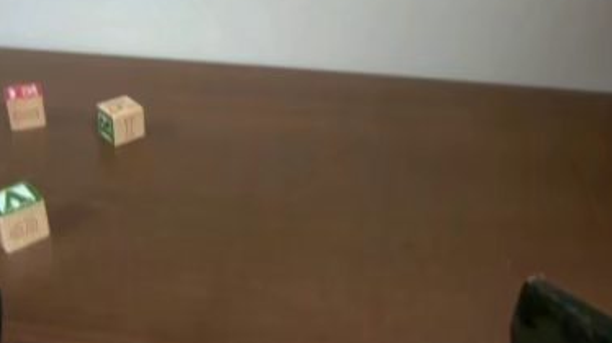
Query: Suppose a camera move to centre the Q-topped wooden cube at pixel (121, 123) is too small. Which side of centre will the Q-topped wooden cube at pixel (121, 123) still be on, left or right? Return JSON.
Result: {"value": "left"}
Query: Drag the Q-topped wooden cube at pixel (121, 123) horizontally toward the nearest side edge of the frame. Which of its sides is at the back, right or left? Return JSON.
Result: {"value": "right"}
